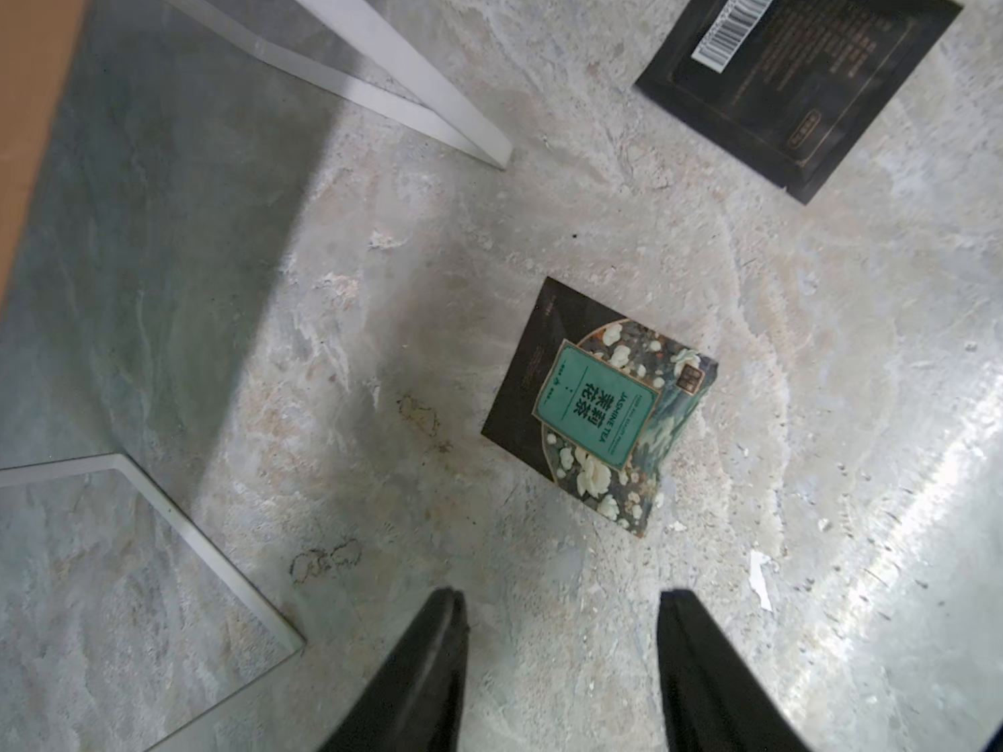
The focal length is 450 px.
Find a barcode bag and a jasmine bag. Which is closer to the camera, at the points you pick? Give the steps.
Barcode bag: at (796, 62), depth ≈ 18.1 cm
Jasmine bag: at (597, 405), depth ≈ 20.5 cm
Compare the depths: 18.1 < 20.5
Closer to the camera: barcode bag
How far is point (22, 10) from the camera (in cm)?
8.0
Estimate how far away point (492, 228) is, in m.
0.229
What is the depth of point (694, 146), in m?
0.196
